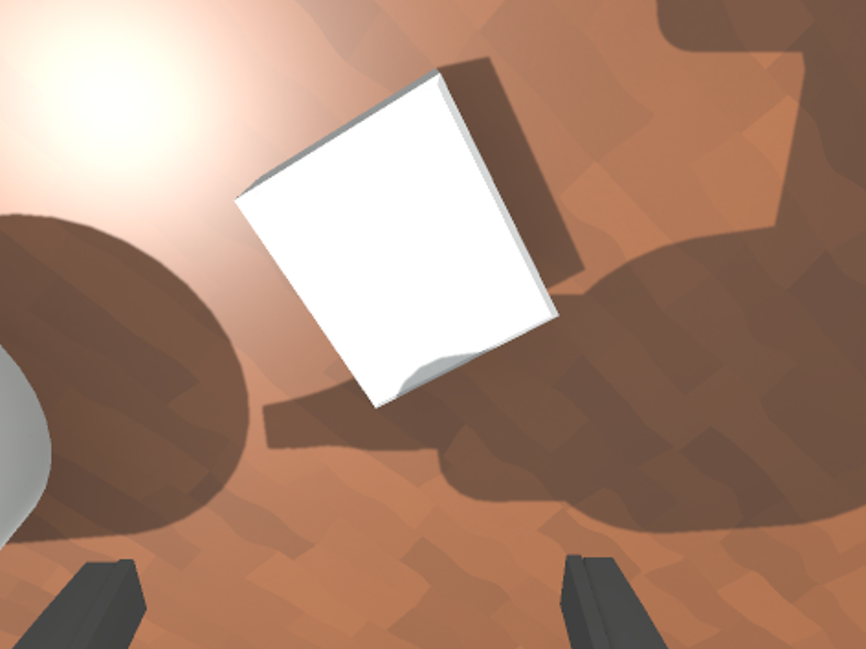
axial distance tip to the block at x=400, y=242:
22 millimeters
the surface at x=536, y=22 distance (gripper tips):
92 millimeters
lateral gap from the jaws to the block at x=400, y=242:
right: 8 millimeters
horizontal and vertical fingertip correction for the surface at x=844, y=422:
right: 101 millimeters, up: 2 millimeters
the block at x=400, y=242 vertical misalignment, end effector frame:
up: 46 millimeters
